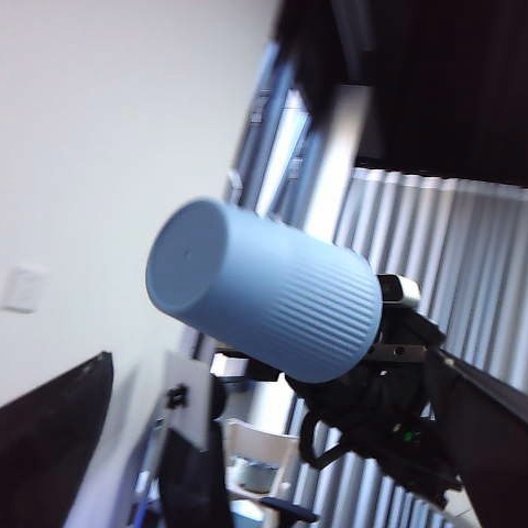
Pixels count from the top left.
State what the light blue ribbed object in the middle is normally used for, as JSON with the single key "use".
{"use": "holding drinks"}
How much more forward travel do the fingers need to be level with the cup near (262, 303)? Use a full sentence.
The approach-axis offset between the TCP and the cup near (262, 303) is 101 millimeters.
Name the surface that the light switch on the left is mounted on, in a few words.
The white wall
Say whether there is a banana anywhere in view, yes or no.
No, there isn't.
